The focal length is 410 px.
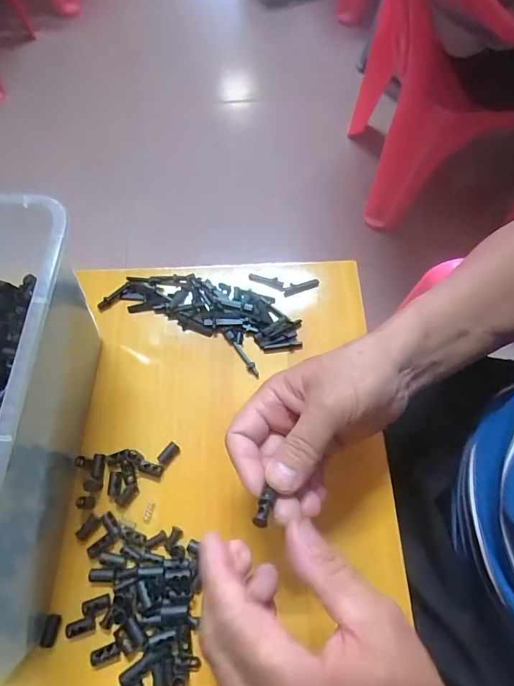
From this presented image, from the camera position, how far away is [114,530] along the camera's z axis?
1.010ft

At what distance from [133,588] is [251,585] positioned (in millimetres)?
115

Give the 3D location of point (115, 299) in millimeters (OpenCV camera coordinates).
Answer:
(-133, -40, 385)

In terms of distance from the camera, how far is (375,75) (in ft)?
3.420

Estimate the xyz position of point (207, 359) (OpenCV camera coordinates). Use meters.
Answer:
(-0.045, 0.015, 0.373)

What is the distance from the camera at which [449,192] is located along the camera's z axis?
1173 millimetres

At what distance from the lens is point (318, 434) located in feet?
0.790

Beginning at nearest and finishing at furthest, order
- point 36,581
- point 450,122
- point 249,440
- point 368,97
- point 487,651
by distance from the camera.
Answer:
point 249,440, point 36,581, point 487,651, point 450,122, point 368,97

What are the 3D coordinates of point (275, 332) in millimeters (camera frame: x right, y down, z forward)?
(17, -9, 368)

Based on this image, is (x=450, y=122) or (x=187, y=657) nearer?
(x=187, y=657)

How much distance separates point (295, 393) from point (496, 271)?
0.620 feet

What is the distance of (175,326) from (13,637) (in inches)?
9.89

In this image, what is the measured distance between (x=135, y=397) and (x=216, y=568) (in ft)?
0.685

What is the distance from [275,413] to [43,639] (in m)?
0.221

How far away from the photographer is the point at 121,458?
0.327 metres

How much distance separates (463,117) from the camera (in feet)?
2.669

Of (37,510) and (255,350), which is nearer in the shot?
(37,510)

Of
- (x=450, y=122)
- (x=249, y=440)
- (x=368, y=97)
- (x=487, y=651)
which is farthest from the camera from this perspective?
(x=368, y=97)

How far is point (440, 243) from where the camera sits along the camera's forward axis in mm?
1342

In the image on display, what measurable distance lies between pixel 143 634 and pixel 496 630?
11.06 inches

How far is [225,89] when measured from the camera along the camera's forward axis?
7.026 ft

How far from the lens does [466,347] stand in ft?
0.984

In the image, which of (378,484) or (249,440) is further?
(378,484)
